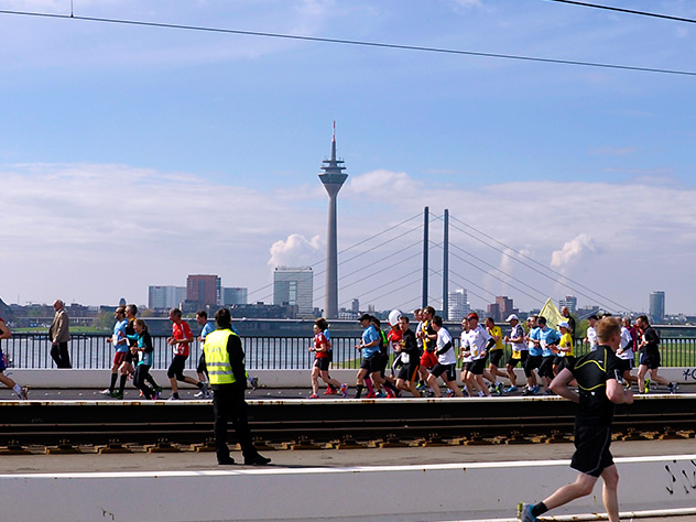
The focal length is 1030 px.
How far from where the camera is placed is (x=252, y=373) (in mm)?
22825

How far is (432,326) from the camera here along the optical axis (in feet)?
59.5

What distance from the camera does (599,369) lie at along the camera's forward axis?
7517 mm

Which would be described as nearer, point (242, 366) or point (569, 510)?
point (569, 510)

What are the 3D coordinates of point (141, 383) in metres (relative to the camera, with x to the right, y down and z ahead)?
(-3.51, 2.09, 17.75)

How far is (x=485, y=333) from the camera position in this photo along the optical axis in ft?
61.6

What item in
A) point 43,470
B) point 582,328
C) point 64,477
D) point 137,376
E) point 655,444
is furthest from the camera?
point 582,328

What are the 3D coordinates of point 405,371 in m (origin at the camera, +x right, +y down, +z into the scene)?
(0.99, 1.89, 17.69)

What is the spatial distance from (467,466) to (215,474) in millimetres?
2186

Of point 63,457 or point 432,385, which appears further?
point 432,385

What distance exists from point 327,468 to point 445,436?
509cm

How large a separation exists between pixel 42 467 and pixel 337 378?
12237 mm

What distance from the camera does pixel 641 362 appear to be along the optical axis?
20.7 meters

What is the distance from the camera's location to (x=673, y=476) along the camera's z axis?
30.5 ft

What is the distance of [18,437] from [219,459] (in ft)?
12.0

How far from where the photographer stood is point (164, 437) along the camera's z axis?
42.3 ft

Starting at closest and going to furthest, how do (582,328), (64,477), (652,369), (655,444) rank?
(64,477) < (655,444) < (652,369) < (582,328)

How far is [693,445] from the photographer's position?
43.2 feet

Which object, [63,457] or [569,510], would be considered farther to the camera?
[63,457]

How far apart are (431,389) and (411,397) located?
0.63 metres

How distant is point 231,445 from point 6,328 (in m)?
5.68

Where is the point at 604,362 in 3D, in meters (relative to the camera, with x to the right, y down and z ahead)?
(1.88, 0.75, 7.53)

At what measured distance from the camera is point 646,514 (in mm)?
8962
